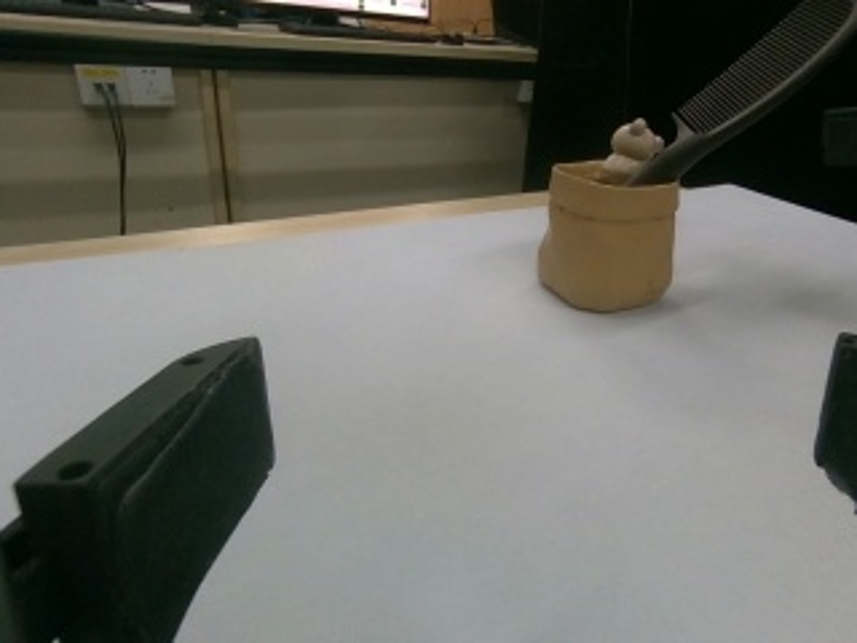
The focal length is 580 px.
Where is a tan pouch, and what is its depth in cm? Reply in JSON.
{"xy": [609, 239], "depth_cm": 32.8}
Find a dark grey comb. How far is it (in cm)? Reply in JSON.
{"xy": [794, 49], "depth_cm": 30.8}
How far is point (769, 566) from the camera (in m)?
0.19
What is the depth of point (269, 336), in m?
0.29
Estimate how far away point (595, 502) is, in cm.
21.3
